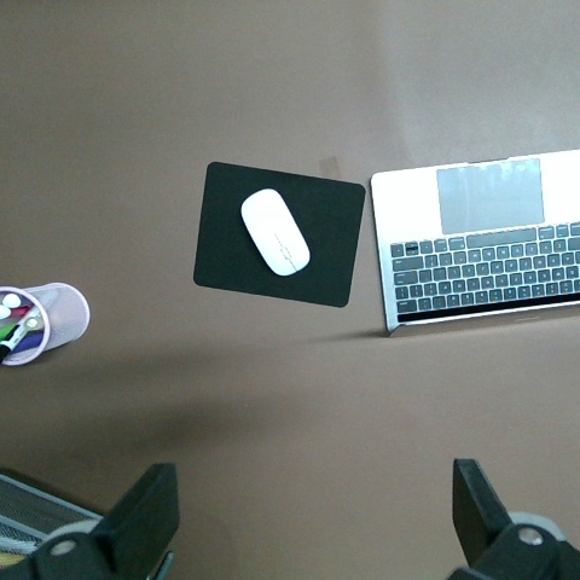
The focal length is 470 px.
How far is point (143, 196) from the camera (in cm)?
60.5
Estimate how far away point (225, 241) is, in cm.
61.2
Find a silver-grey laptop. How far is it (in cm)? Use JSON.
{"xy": [489, 242], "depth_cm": 60.8}
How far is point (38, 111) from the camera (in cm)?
59.3
